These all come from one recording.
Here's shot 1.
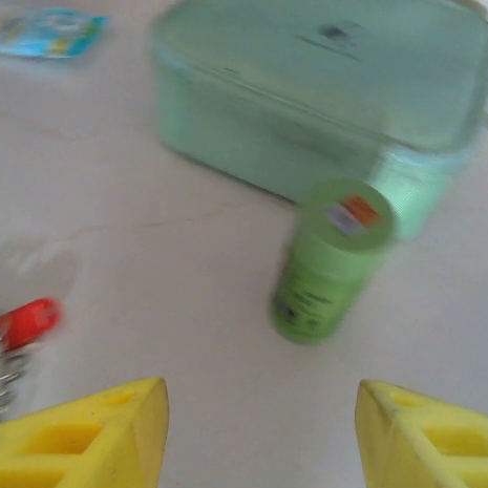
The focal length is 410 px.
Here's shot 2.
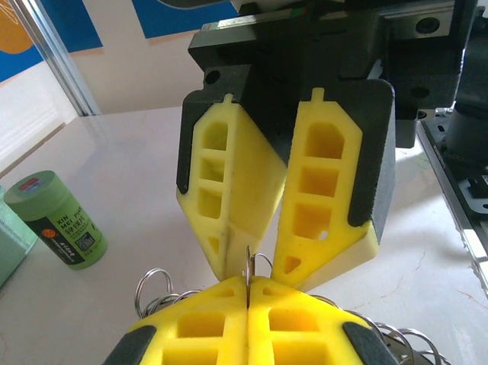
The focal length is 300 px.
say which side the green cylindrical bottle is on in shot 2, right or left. Left.
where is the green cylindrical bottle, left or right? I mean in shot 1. Right.
